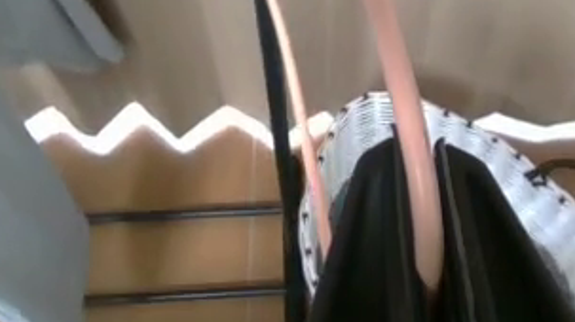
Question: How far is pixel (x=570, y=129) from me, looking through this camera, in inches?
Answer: Maybe 47.9 inches.

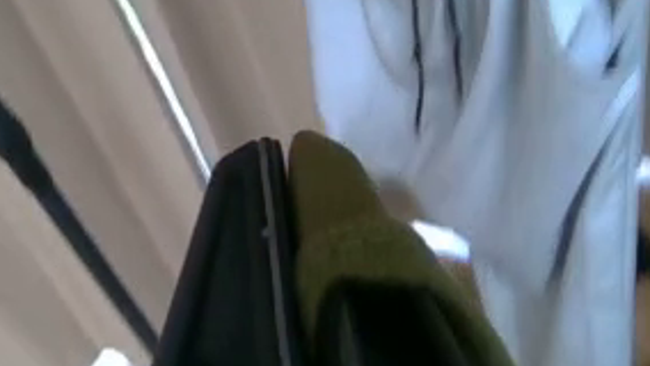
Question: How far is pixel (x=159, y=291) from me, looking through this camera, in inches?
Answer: Maybe 44.7 inches.

